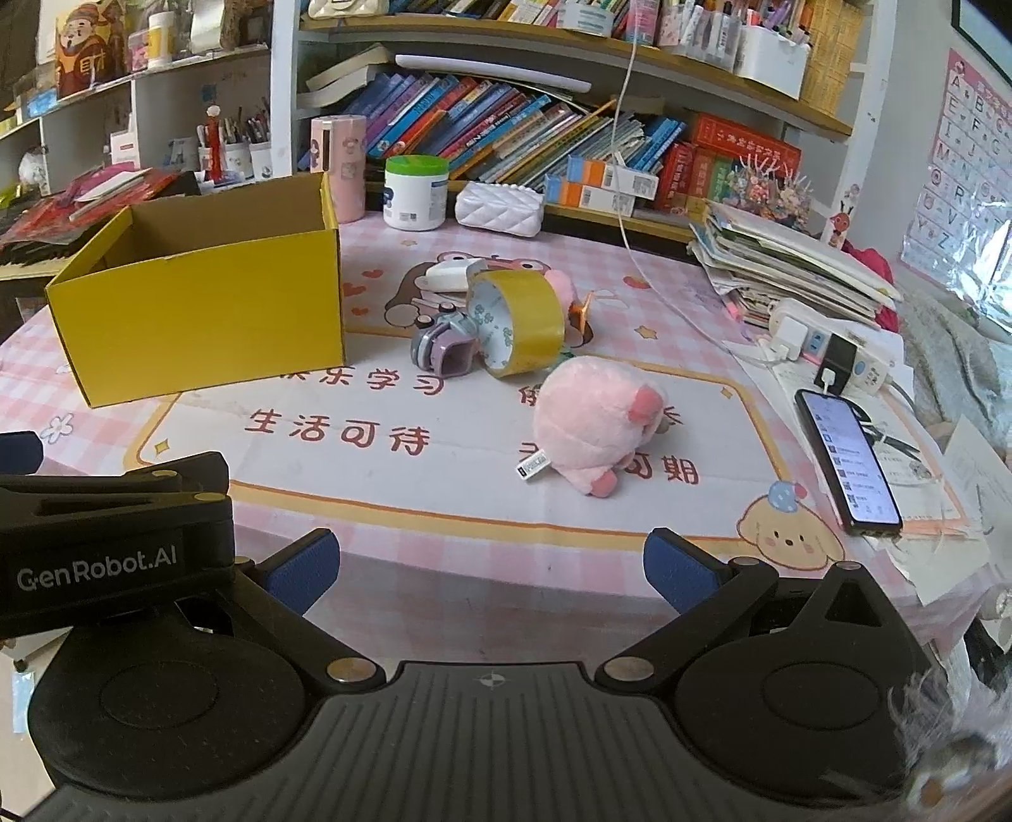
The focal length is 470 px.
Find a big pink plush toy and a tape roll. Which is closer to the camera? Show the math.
Big pink plush toy: at (599, 409), depth ≈ 26.9 cm
Tape roll: at (514, 309), depth ≈ 33.8 cm
Depths: 26.9 < 33.8
Closer to the camera: big pink plush toy
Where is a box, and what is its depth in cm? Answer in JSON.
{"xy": [215, 289], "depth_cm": 28.1}
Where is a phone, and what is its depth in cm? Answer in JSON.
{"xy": [852, 469], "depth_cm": 32.0}
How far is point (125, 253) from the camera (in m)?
0.363
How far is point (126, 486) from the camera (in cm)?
8.1
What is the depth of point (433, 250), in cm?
58.4
